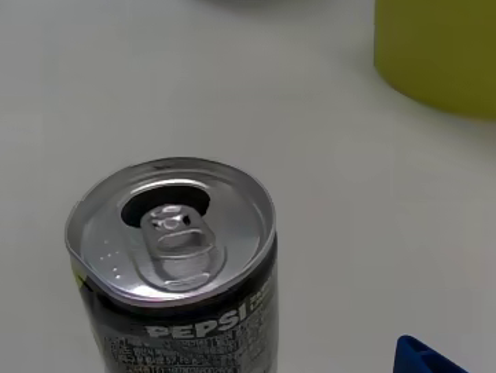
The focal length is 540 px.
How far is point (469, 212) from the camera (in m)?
0.27
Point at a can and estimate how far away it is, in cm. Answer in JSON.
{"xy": [179, 288], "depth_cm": 12.1}
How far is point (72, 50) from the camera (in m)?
0.47
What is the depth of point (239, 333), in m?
0.13
